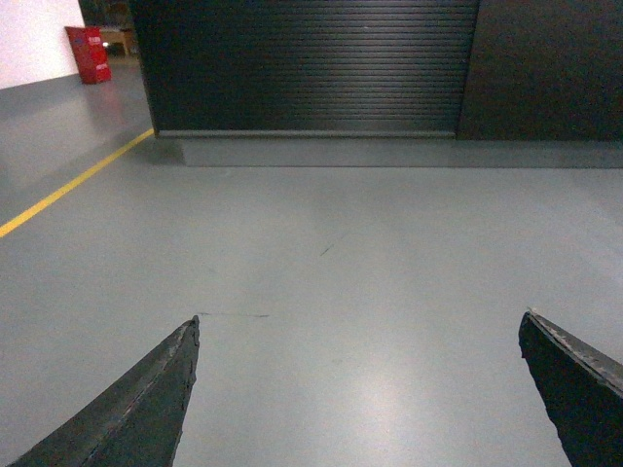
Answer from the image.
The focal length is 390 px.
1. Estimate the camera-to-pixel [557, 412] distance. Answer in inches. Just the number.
3
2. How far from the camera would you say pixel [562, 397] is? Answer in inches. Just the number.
3
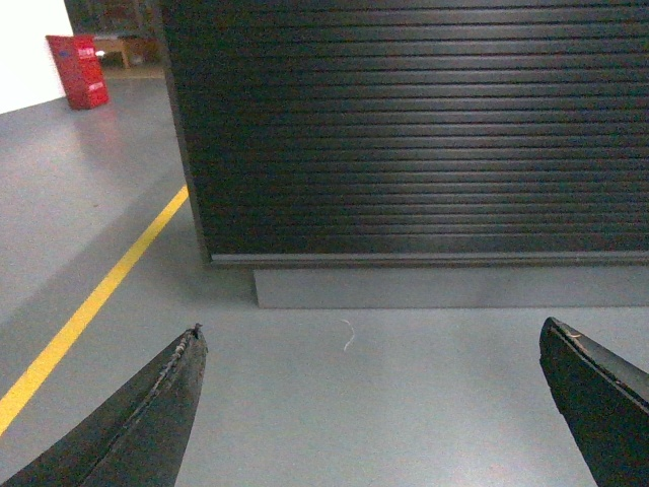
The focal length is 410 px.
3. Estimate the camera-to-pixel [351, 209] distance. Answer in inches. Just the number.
32
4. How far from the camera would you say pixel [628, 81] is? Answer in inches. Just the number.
27
